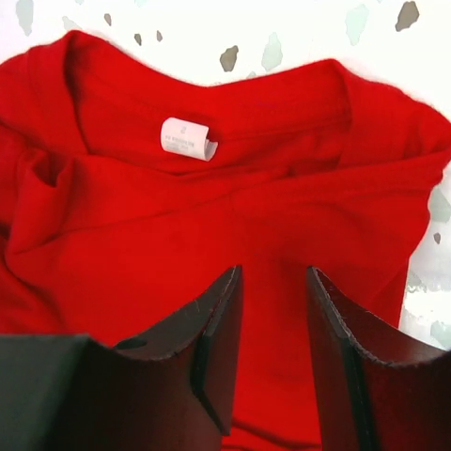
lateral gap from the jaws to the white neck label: 0.043 metres to the left
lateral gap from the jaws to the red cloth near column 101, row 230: 0.096 metres to the left
